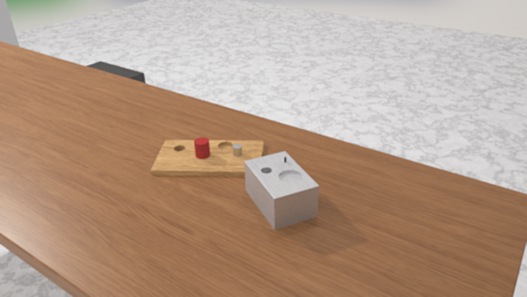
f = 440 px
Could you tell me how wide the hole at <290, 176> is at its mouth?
4 cm
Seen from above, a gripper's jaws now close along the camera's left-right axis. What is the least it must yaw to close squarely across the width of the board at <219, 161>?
87°
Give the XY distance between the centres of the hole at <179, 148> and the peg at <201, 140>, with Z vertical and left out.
6 cm
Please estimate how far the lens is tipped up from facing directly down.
60°
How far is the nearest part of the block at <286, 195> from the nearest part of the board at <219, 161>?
3 cm
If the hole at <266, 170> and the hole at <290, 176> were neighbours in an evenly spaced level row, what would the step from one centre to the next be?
4 cm
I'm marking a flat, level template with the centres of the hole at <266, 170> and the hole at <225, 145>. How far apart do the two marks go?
18 cm
